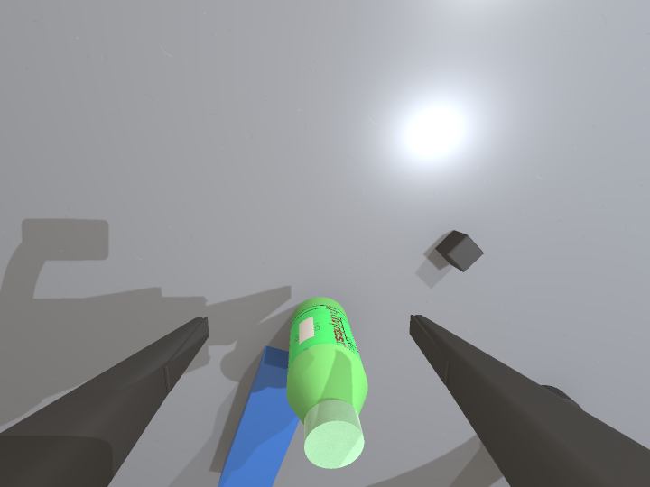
Q1. Judge whether the bottle at (326, 382) lies more than 200 mm away from the camera.
A1. no

Q2. Judge whether the block at (459, 250) lies more than 100 mm away from the camera.
A2. yes

Q3. Judge whether the spot at pixel (90, 232) lies more than 100 mm away from the camera.
A3. yes

Q4. Judge whether the spot at pixel (54, 148) lies more than 100 mm away from the camera.
A4. yes

